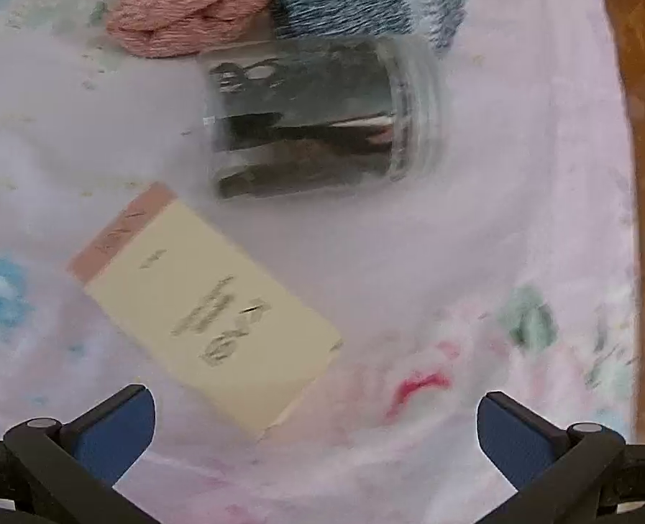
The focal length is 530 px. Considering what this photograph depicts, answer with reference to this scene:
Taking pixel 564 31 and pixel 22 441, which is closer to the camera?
pixel 22 441

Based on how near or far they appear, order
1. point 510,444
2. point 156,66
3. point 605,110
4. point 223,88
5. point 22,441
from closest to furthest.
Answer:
point 22,441
point 510,444
point 223,88
point 156,66
point 605,110

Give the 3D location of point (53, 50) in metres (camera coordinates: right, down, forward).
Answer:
(-0.121, -0.096, 0.206)

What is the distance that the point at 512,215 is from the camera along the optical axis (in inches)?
7.81

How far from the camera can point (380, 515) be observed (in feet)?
0.50

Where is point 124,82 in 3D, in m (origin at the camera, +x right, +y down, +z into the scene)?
(-0.082, -0.075, 0.203)

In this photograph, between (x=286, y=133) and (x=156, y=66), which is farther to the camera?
(x=156, y=66)

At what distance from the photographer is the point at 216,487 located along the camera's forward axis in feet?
0.49

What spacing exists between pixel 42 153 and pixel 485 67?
19.5cm

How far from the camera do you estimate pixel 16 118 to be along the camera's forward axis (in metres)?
0.19

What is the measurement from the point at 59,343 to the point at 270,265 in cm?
7.7

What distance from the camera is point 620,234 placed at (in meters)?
0.20

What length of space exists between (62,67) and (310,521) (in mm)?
205

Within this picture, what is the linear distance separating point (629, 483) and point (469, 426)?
0.296 ft

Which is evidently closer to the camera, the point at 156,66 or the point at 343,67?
the point at 343,67

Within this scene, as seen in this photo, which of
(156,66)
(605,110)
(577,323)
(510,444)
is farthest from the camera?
(605,110)

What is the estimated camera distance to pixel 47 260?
17.1 centimetres

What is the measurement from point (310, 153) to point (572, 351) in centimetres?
11.8

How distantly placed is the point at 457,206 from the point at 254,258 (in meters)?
0.08

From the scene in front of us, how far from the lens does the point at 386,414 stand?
0.544ft

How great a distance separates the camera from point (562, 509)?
0.06 m

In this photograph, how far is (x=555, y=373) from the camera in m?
0.18

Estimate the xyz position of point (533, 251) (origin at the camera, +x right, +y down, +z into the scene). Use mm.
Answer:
(81, -4, 194)
